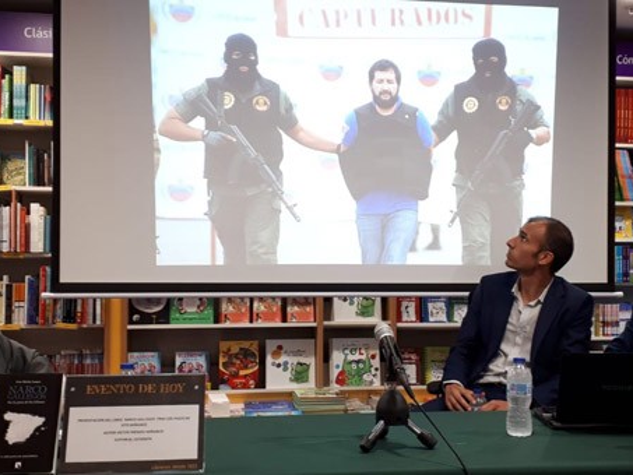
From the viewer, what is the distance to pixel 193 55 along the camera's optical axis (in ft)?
9.74

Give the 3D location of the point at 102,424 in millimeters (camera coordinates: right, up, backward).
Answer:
(-464, -405, -1650)

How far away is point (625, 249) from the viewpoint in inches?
195

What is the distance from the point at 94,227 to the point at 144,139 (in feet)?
1.29

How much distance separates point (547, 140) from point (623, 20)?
2159mm

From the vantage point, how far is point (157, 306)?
4417mm

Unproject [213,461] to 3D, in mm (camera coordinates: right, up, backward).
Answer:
(-230, -500, -1694)

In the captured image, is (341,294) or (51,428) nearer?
(51,428)

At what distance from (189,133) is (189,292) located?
63 cm

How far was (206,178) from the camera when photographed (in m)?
3.00

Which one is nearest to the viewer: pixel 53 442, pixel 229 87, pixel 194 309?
pixel 53 442

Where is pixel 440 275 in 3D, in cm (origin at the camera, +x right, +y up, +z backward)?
(52, -16, -318)

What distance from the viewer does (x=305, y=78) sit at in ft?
9.98

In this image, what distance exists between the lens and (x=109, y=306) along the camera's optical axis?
171 inches

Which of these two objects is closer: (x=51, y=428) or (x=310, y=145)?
(x=51, y=428)

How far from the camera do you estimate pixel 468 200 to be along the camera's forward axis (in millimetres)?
3180

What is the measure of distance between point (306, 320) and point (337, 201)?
5.26 ft

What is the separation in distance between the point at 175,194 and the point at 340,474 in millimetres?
1650

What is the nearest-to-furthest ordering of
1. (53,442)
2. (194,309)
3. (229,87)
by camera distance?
1. (53,442)
2. (229,87)
3. (194,309)

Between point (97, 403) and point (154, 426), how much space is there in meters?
0.14

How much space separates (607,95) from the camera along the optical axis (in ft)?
10.8

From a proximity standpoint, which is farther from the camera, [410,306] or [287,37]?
[410,306]

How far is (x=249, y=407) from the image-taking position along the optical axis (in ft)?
13.6
